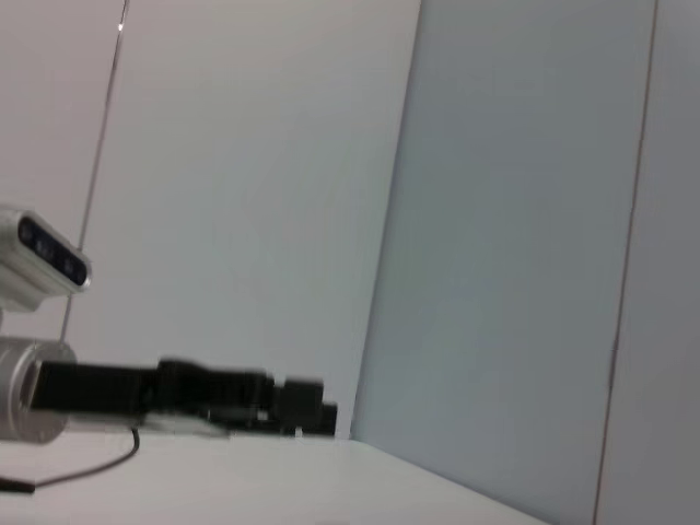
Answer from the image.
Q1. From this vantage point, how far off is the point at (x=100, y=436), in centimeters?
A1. 73.8 centimeters, roughly.

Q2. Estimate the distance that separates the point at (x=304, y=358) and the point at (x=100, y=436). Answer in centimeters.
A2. roughly 28.4 centimeters

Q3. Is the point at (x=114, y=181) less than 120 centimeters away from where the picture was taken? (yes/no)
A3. yes

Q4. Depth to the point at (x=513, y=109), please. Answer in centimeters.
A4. Somewhere near 82.3 centimeters.

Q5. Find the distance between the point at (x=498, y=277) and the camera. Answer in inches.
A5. Roughly 31.4 inches.

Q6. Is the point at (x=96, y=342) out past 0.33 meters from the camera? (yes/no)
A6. yes

